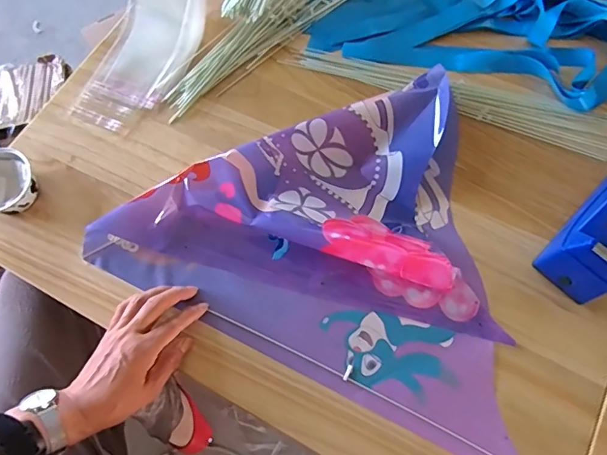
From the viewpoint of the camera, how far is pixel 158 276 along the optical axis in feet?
1.842

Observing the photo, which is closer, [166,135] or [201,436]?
[166,135]

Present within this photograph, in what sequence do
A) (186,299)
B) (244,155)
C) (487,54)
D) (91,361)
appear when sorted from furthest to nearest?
(487,54) → (244,155) → (186,299) → (91,361)

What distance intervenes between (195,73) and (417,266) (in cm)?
40.4

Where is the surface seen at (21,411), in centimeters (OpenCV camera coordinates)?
(-26.1, 17.0, 42.8)

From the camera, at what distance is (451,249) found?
0.578 meters

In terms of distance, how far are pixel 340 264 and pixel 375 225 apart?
2.49 inches

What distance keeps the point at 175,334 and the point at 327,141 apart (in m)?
0.302

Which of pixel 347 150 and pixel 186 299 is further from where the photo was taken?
pixel 347 150

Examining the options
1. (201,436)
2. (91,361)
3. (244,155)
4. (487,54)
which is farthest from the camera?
(201,436)

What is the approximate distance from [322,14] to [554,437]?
2.060 feet

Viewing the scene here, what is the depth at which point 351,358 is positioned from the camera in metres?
0.527

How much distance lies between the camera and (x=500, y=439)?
50.3 cm

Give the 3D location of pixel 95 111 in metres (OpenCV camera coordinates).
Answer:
(-0.287, -0.161, 0.641)

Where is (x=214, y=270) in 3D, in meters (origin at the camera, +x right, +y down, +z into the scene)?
(-0.106, 0.051, 0.557)

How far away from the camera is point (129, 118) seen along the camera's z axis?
63.3cm

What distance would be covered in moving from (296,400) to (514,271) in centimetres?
30.4

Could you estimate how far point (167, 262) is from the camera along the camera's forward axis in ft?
1.843

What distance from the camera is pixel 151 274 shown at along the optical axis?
0.562 metres

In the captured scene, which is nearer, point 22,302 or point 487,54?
point 22,302

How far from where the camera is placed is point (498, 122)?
0.642m

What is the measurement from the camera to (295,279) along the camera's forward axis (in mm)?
556

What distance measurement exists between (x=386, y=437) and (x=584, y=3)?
0.662m
